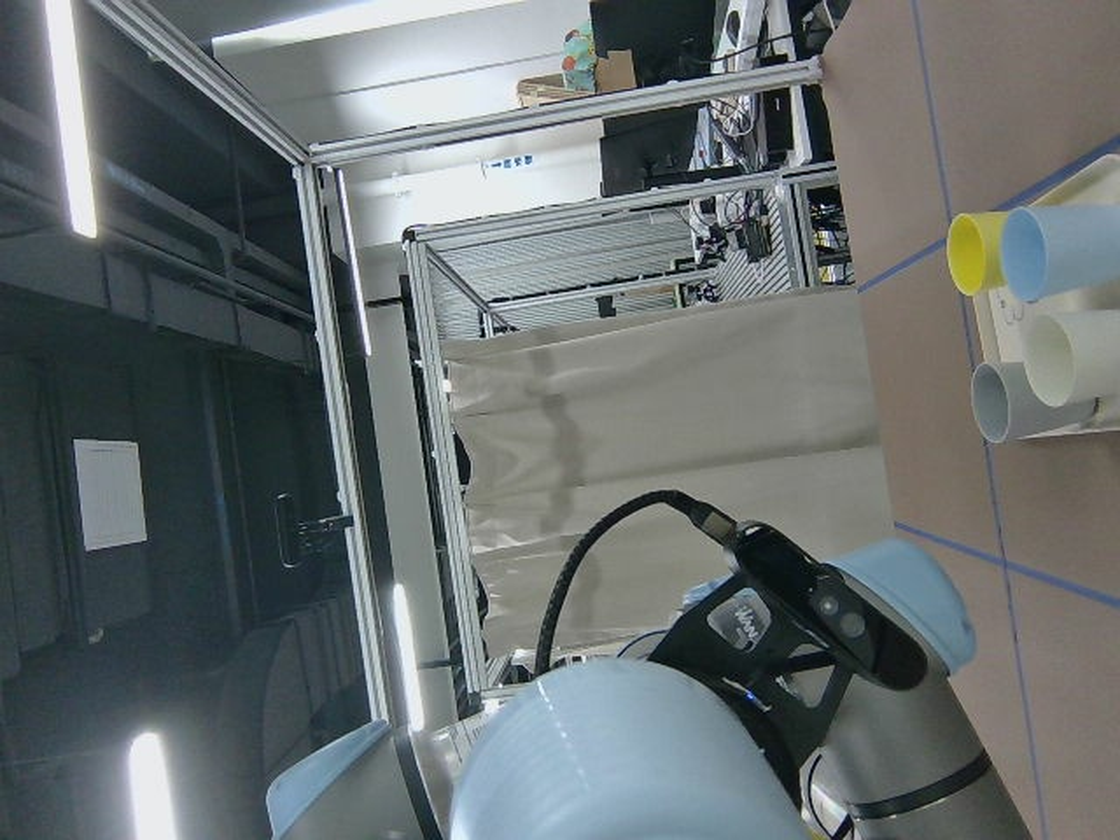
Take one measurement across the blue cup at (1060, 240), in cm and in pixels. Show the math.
Physical span ≈ 6.7 cm
Opposite edges: (1060, 207), (1060, 293)
Span in pixels = 293 − 207 = 86 px
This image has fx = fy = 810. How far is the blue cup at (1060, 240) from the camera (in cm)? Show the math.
Distance from the camera = focal length × physical span ÷ span in pixels = 810 × 6.7 ÷ 86 = 63.1 cm
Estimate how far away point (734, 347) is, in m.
1.92
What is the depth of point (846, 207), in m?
1.35
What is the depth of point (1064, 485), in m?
0.81
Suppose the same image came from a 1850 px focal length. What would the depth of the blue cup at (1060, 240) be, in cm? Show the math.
Distance from the camera = focal length × physical span ÷ span in pixels = 1850 × 6.7 ÷ 86 = 144.1 cm
